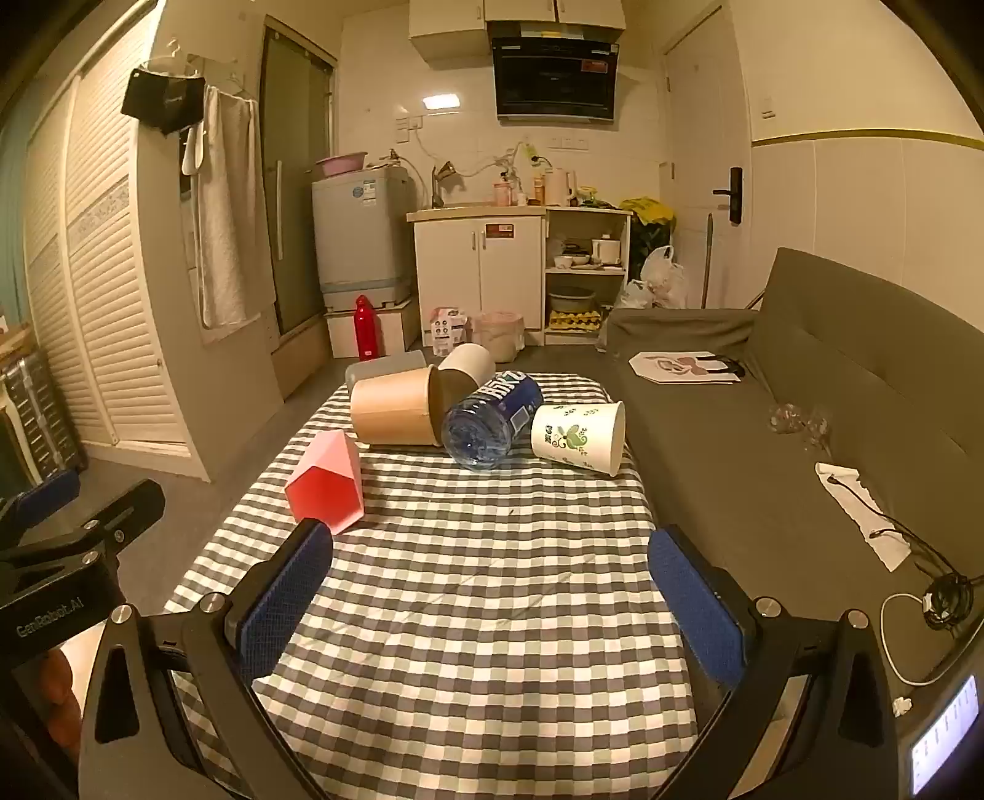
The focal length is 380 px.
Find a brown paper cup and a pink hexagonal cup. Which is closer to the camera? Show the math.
Brown paper cup: pixel (394, 409), depth ≈ 37.0 cm
Pink hexagonal cup: pixel (323, 490), depth ≈ 28.1 cm
Compare the depths: 28.1 < 37.0
Closer: pink hexagonal cup
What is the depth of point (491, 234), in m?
1.880
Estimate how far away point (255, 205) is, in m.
1.187
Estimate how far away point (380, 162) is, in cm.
199.6
